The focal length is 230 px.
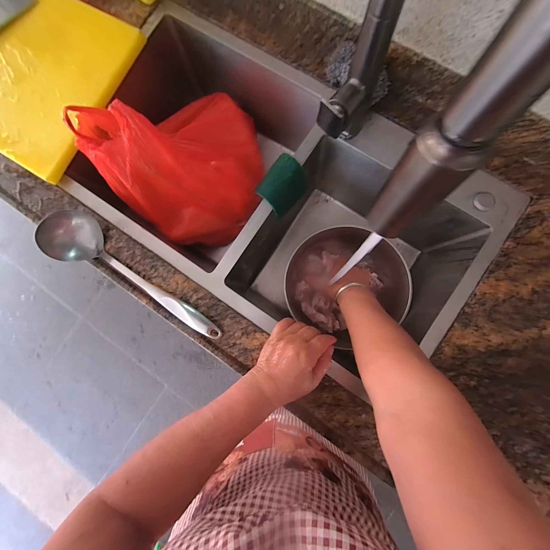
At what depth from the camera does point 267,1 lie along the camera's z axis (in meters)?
0.421

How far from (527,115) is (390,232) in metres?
0.352

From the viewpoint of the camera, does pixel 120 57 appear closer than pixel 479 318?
No

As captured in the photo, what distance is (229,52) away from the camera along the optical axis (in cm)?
47.2

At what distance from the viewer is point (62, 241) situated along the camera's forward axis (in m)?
0.412

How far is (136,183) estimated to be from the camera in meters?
0.427

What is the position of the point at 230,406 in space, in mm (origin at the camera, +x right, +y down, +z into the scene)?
(-60, 176, 314)

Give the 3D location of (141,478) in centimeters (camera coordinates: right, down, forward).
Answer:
(-14.8, 22.6, 26.1)

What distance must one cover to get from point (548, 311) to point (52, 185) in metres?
0.915

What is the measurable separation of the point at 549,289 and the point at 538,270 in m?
0.031

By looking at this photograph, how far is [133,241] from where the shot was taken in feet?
1.438

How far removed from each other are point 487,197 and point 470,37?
218mm

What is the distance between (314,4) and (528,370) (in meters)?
0.662

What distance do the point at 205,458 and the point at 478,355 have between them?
1.385 ft

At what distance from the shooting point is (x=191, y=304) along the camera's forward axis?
0.406 metres

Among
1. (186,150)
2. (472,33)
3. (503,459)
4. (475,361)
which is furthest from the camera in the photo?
(186,150)

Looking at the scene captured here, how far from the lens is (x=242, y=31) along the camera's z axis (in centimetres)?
45.5

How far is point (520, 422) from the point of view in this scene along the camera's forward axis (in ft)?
1.148

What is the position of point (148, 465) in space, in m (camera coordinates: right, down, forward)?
(-0.146, 0.220, 0.271)

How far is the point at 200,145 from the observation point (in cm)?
47.8

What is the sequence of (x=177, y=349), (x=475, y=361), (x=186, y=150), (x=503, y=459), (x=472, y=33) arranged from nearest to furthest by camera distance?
(x=503, y=459) < (x=472, y=33) < (x=475, y=361) < (x=186, y=150) < (x=177, y=349)

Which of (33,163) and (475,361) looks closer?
(475,361)
